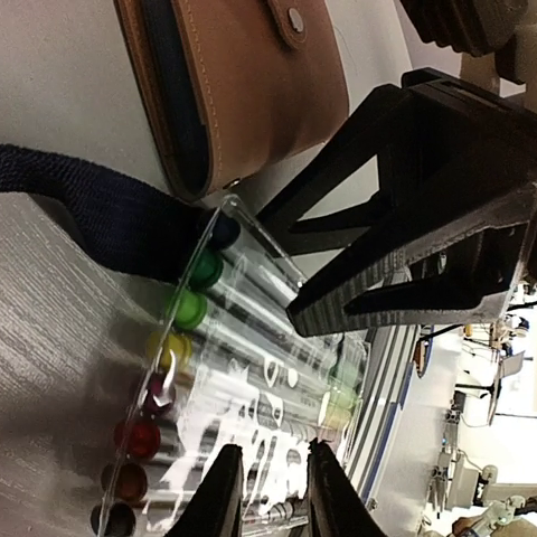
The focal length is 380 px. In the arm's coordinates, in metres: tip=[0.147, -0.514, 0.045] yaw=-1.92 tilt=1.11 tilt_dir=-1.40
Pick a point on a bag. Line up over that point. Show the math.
Bag: pixel (241, 77)
Going straight down, the gripper lands at: (207, 433)
Gap right in the picture ~ 0.002 m
Gap up in the picture ~ 0.106 m
Picture right, in the arm's axes = (cos(yaw), sin(yaw)) = (cos(-1.92), sin(-1.92)) = (-0.342, -0.940)
Picture up, in the arm's axes = (-sin(yaw), cos(yaw)) = (0.940, -0.342)
Move = gap right * picture right + gap up * picture up = 0.002 * (-0.342, -0.940) + 0.106 * (0.940, -0.342) = (0.099, -0.038) m
New position = tip + move = (0.147, -0.514) + (0.099, -0.038) = (0.246, -0.552) m
Length of the move = sqrt(0.099**2 + (-0.038)**2) = 0.106 m
Lined up to begin with (within 0.02 m)? 0.106 >= 0.02, so no
